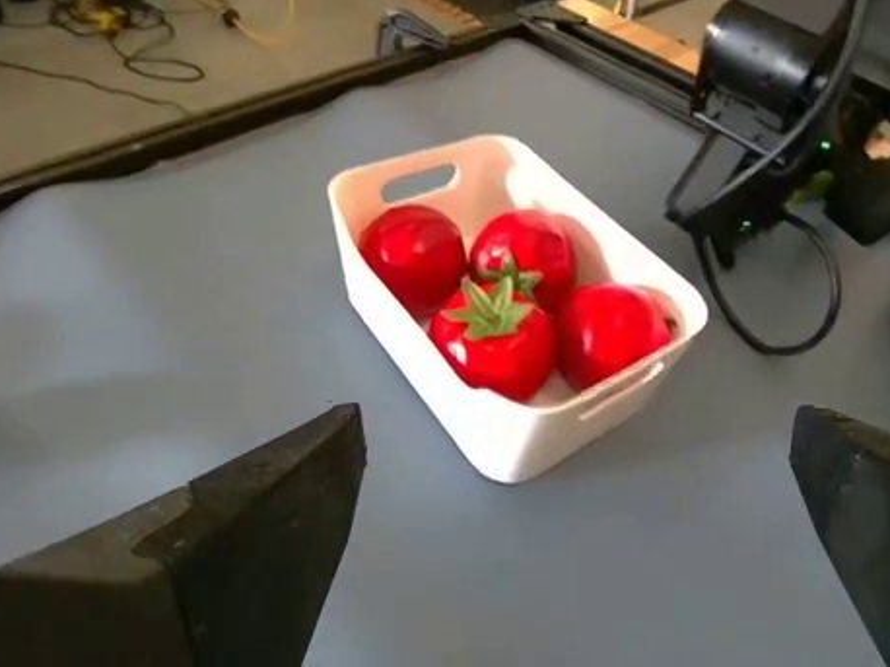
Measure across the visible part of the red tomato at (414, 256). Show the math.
Real size ≈ 5.5 cm
Endpoints: (384, 283), (453, 223)
Size in the image = sqrt((453 - 384)^2 + (283 - 223)^2) = 91 px
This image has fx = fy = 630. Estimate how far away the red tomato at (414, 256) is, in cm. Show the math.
Depth = focal length * real size / size in the image = 630 * 5.5 / 91 = 38.1 cm
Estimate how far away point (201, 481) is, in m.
0.076
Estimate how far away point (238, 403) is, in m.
0.336
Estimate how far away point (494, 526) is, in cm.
31.5
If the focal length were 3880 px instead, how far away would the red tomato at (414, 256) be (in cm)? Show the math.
Depth = focal length * real size / size in the image = 3880 * 5.5 / 91 = 234.5 cm
